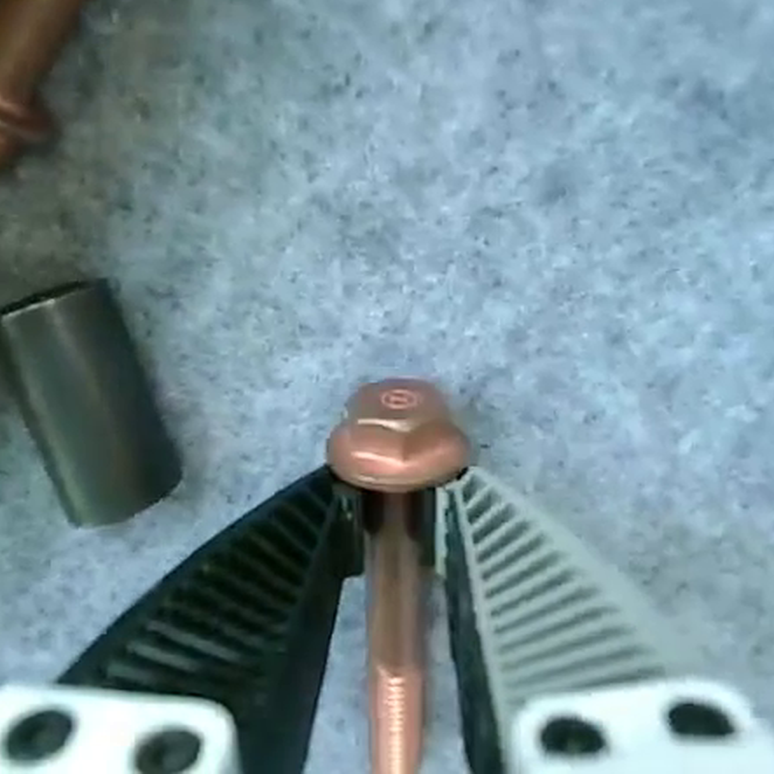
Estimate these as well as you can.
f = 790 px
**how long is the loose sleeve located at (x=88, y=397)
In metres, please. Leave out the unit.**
0.033

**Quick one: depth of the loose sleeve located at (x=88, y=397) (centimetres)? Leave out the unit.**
10.5

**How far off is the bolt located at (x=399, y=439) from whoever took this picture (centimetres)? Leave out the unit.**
10.7

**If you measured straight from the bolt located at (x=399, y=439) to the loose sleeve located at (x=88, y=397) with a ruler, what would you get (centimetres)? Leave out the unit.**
4.1

